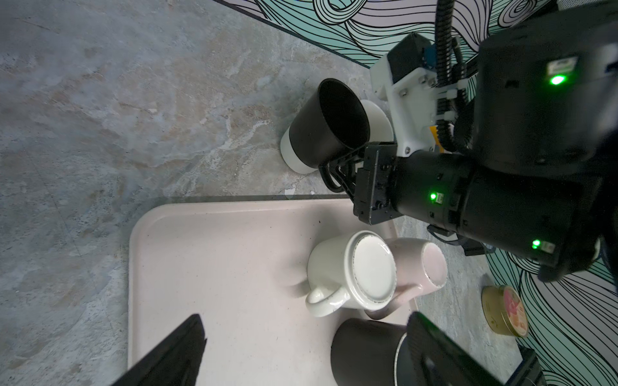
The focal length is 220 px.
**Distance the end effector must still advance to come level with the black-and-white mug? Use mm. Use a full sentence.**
Ignoring sideways offset, the black-and-white mug is ahead of the fingertips along the gripper's pointing direction by 190 millimeters.

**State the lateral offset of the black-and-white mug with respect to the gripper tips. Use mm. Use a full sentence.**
The side offset from the fingertips to the black-and-white mug works out to 22 millimeters right.

